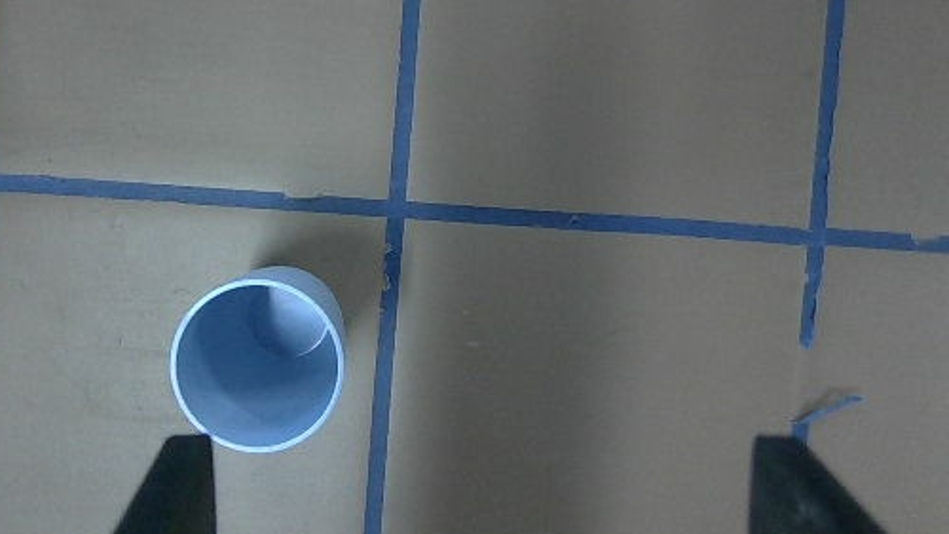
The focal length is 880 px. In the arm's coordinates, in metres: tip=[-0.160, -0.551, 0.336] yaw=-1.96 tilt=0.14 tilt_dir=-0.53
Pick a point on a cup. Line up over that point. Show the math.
Cup: at (257, 350)
Where the gripper would land: (423, 255)
Offset right in the image: about -0.095 m
Offset up in the image: about -0.051 m
Image right, in the arm's axes = (cos(yaw), sin(yaw)) = (cos(-1.96), sin(-1.96)) = (-0.379, -0.925)
Image up, in the arm's axes = (-sin(yaw), cos(yaw)) = (0.925, -0.379)
Move = offset right * image right + offset up * image up = -0.095 * (-0.379, -0.925) + (-0.051) * (0.925, -0.379) = (-0.011, 0.107) m
Goal = tip + move = (-0.160, -0.551) + (-0.011, 0.107) = (-0.171, -0.444) m
Distance to move = sqrt((-0.011)^2 + 0.107^2) = 0.108 m
Lined up to begin with (within 0.02 m)? 0.108 >= 0.02, so no
